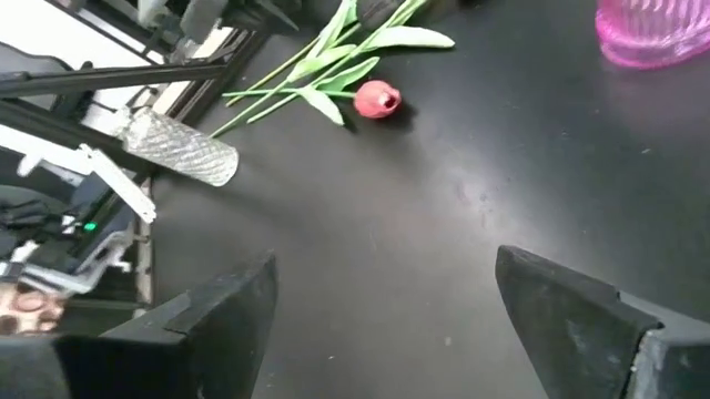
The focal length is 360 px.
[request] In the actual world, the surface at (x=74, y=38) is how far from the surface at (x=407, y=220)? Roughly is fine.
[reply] 139 inches
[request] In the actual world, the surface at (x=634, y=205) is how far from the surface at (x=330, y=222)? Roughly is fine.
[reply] 9 inches
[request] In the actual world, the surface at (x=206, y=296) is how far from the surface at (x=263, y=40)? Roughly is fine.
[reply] 21 inches
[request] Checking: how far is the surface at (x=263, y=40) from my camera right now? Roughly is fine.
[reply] 21 inches
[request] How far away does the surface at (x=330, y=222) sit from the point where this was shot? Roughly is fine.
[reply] 13 inches
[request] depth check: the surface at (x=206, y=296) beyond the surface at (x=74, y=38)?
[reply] no
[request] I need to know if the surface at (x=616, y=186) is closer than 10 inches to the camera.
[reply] yes
